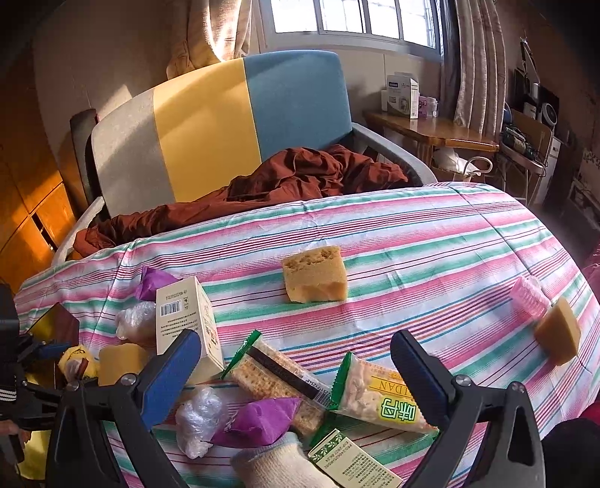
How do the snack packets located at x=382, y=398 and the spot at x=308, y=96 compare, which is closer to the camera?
snack packets located at x=382, y=398
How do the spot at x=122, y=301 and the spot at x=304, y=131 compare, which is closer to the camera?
spot at x=122, y=301
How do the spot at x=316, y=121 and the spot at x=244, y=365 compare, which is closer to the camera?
spot at x=244, y=365
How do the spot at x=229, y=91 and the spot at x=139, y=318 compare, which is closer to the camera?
spot at x=139, y=318
